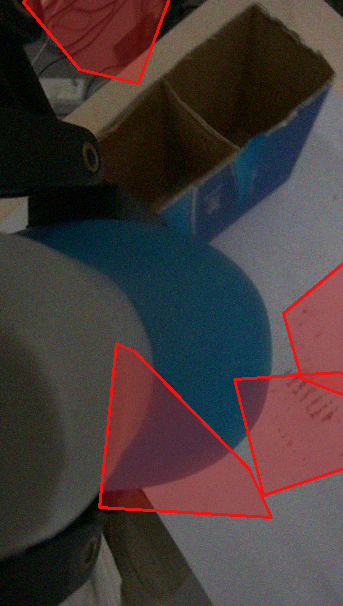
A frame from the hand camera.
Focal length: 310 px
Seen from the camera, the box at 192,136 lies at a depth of 29 centimeters.
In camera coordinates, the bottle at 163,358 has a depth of 8 centimeters.
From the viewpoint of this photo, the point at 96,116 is 48 centimeters away.
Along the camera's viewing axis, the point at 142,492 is 52 centimeters out.
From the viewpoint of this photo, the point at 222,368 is 9 centimeters away.
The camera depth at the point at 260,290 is 39 centimeters.
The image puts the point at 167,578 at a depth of 47 centimeters.
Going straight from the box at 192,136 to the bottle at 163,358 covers 27 centimeters.
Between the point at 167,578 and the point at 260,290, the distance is 46 centimeters.
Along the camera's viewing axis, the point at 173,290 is 9 centimeters out.
